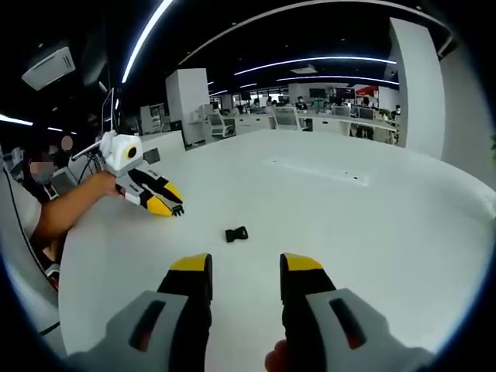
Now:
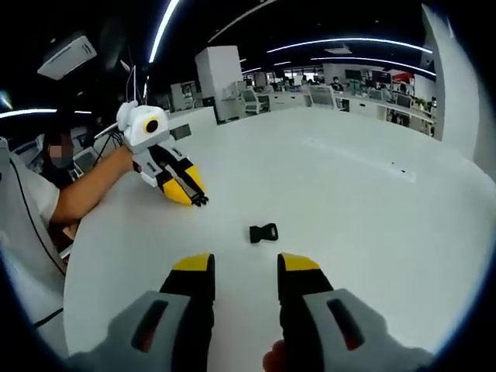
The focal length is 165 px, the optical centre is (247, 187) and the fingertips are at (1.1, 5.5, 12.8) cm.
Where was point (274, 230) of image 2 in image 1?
[244, 231]
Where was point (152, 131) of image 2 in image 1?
[131, 156]
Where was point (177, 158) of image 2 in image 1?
[155, 177]
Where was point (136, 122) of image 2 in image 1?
[119, 149]
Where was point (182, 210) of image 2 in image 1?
[163, 220]
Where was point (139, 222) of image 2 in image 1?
[122, 235]
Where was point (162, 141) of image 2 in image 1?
[138, 165]
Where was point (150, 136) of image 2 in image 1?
[130, 161]
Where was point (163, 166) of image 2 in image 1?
[143, 186]
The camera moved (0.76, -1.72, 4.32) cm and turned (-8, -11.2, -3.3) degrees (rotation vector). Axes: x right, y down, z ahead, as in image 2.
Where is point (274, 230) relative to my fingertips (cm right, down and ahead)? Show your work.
In image 1: (244, 231)
Lens distortion: small
Without the rotation = (244, 231) rotated by (8, 11.2, 3.3) degrees = (274, 208)
Disparity in y = 208 − 230 = -22 px
Pixels from centre = 208 − 187 = 21 px
Depth = (focal length × move down − pixels from centre × move ahead) ÷ disparity = (165 × (-1.72) − 21 × 4.32) ÷ (-22) = (-283.8 − 90.72) ÷ (-22) = -374.52 ÷ (-22) = 17.0 cm
Right of the camera ≈ 2.9 cm
Down from the camera ≈ 4.6 cm
Offset = (right, down, depth) − fingertips = (2.9, 4.6, 17.0) − (1.1, 5.5, 12.8) = (1.8, -0.9, 4.2) cm
Would closing now pinch that exact spot? no
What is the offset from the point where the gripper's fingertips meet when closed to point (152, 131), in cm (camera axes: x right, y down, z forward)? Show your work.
In image 1: (131, 156)
Lens distortion: too large to triangulate
Estimated depth ≈ 22.0 cm
Right of the camera ≈ -15.2 cm
Down from the camera ≈ -9.0 cm
Offset = (right, down, depth) − fingertips = (-15.2, -9.0, 22.0) − (1.1, 5.5, 12.8) = (-16.3, -14.5, 9.2) cm
Would closing now pinch that exact spot? no
